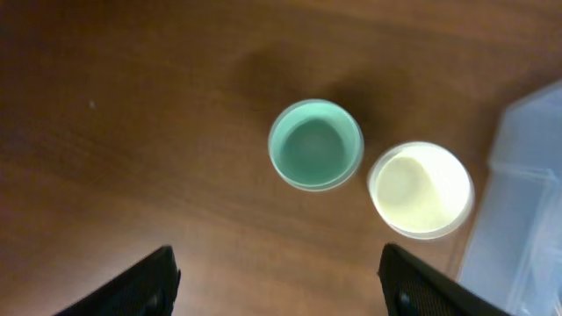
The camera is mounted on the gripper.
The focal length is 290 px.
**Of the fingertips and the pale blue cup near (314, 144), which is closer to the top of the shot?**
the pale blue cup near (314, 144)

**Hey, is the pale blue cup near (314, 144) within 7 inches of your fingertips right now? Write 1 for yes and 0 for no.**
0

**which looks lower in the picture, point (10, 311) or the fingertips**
point (10, 311)

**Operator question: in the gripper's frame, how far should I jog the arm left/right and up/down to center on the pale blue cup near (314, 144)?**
1.5 inches right, then 2.2 inches down

